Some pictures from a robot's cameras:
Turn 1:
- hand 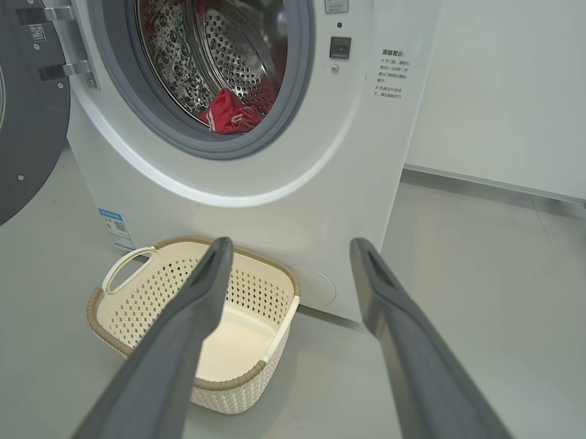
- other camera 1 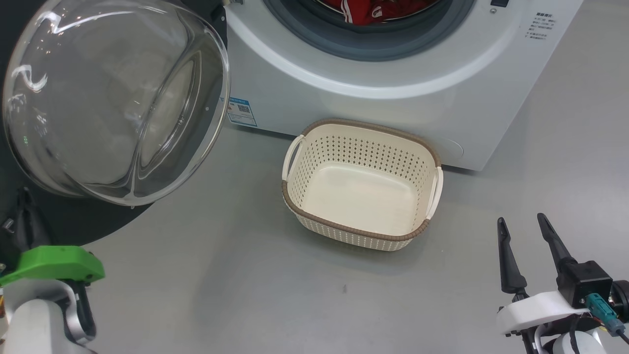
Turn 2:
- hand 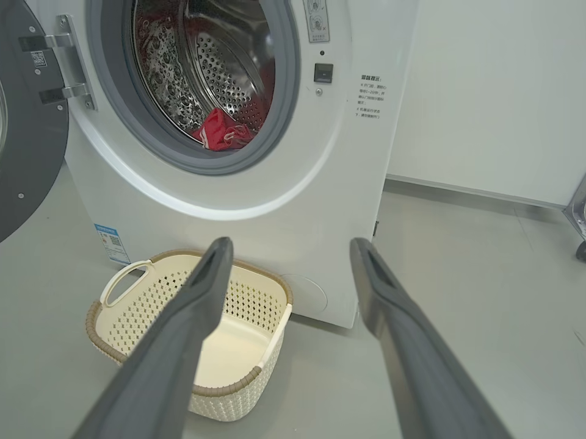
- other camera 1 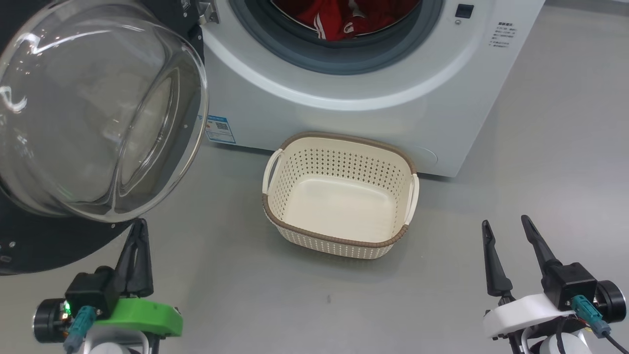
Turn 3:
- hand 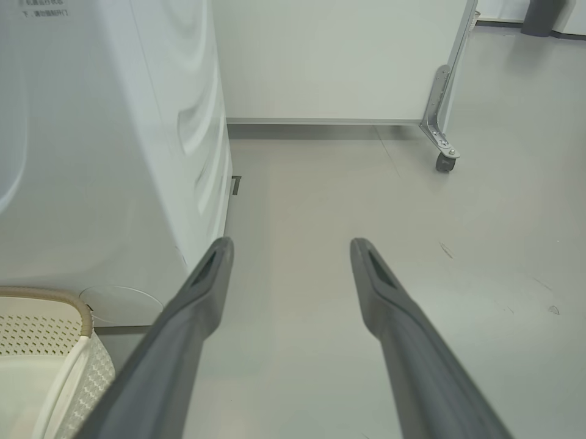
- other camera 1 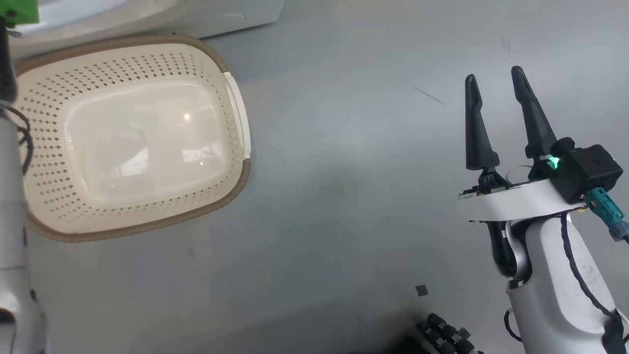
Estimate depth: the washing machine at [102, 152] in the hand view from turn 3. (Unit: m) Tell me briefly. Estimated at 0.236 m.
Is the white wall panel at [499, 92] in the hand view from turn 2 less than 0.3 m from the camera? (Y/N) N
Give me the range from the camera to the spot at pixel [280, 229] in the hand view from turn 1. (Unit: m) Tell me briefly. Roughly 0.456 m from the viewpoint.
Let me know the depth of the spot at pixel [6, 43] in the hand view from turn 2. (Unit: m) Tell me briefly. 0.354 m from the camera.
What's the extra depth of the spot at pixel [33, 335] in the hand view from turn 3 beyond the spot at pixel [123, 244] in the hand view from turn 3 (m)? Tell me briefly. Looks like 0.056 m.
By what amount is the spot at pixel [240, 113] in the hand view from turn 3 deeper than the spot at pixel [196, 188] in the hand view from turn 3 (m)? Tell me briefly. by 0.430 m
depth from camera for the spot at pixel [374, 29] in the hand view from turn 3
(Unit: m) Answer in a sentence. The depth is 0.706 m.
